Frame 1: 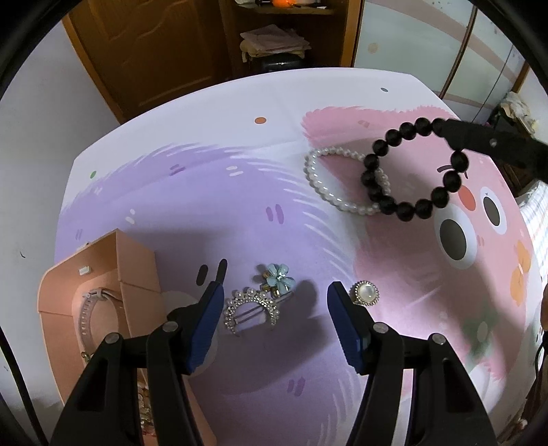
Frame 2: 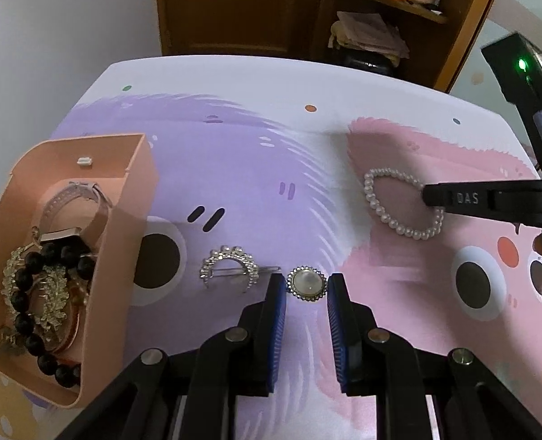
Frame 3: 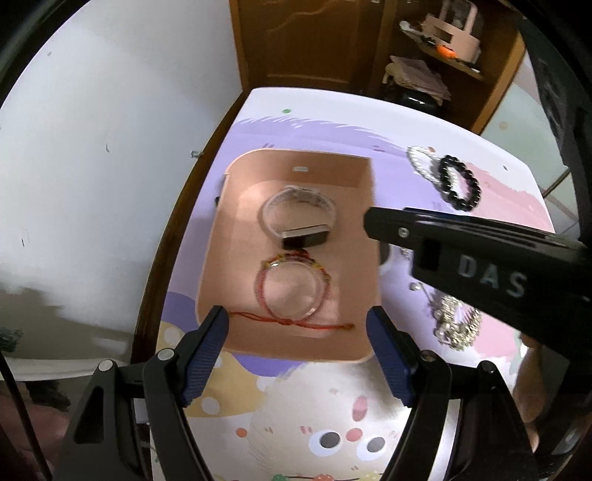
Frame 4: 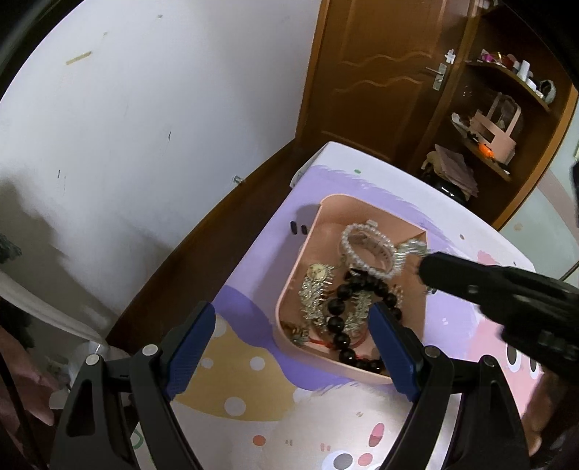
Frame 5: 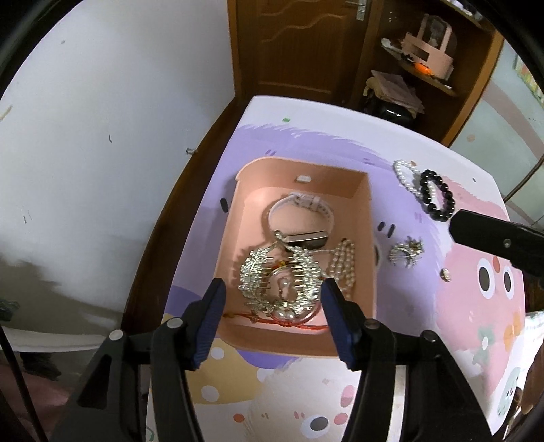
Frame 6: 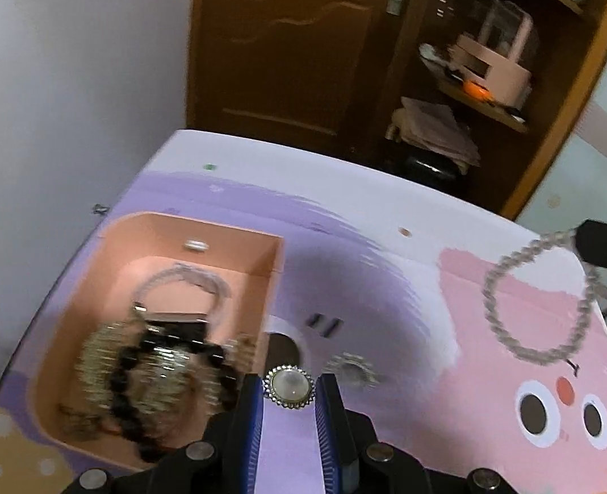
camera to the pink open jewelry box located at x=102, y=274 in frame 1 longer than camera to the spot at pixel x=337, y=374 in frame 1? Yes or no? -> yes
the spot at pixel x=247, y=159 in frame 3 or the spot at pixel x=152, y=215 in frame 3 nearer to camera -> spot at pixel x=247, y=159 in frame 3
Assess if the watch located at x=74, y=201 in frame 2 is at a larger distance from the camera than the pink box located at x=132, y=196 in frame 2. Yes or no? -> yes
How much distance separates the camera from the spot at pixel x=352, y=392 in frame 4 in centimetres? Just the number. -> 15.9
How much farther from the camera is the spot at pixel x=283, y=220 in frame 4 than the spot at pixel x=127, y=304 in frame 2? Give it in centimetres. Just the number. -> 11.8
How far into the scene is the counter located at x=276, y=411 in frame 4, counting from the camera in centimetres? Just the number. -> 14.3
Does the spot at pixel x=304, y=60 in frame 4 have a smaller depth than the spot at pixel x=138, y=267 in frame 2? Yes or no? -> no
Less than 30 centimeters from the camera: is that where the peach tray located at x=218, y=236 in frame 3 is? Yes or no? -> yes
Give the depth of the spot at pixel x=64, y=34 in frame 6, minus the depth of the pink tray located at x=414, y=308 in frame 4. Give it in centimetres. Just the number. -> 41.7
